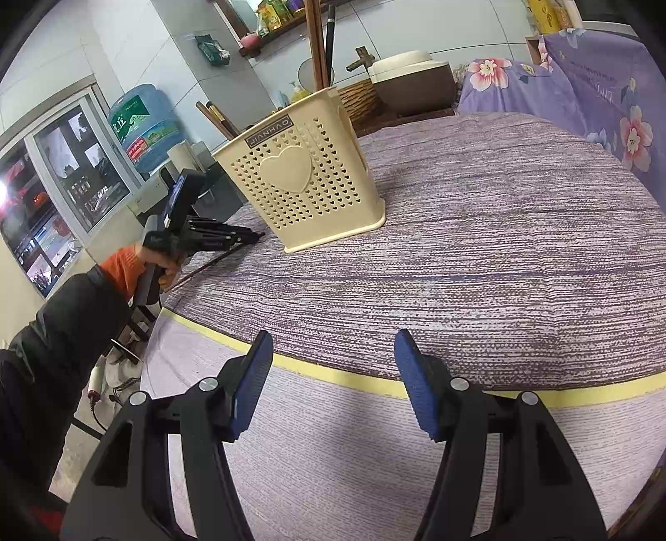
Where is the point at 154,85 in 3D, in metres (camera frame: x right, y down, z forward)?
(-0.822, -0.837, 0.718)

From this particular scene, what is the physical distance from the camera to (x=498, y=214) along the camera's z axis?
7.83 inches

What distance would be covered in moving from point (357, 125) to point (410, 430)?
32.38 inches

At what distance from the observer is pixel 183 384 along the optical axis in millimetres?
226

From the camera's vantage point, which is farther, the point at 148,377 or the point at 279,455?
the point at 148,377

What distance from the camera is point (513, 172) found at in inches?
9.03

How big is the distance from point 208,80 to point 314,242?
99.8cm

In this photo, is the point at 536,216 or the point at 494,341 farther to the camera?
the point at 536,216

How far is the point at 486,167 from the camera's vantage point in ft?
0.85

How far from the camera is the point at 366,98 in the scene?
2.252 feet

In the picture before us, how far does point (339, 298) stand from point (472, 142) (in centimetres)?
32.5

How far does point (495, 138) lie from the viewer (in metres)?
0.30

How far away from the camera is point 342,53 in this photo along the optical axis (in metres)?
0.83

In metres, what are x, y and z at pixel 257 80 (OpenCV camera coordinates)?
(-0.385, -0.957, 0.997)

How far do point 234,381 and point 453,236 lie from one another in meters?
0.20

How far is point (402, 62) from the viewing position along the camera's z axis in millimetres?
480

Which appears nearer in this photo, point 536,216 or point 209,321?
point 536,216
